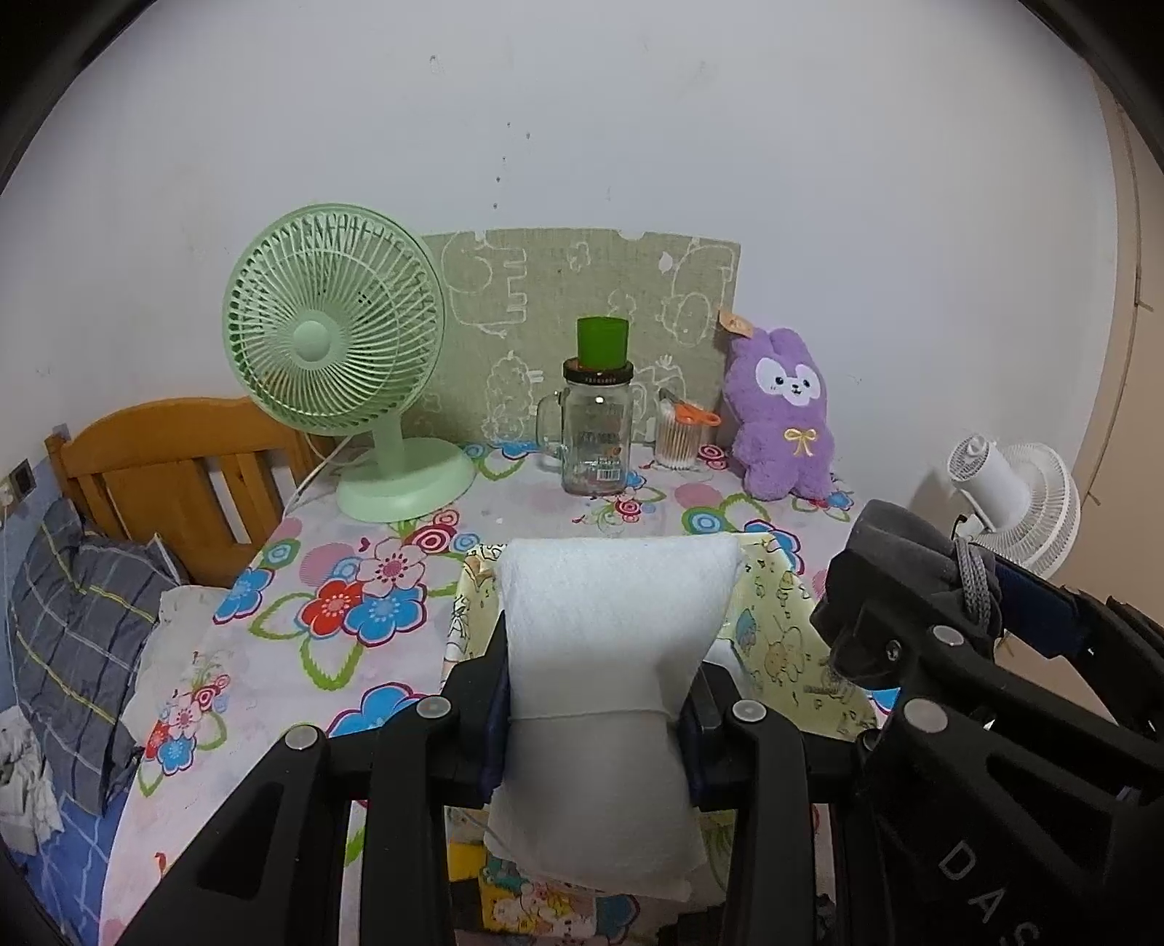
In the camera's image, would moving the green lid at x=600, y=333 straight to the left head it toward the green fan at x=333, y=310? -> yes
To list the green lid at x=600, y=333 ahead of the green fan at x=333, y=310 when naming things across the image from one edge to the other, which edge, left or right, do you begin at? -> right
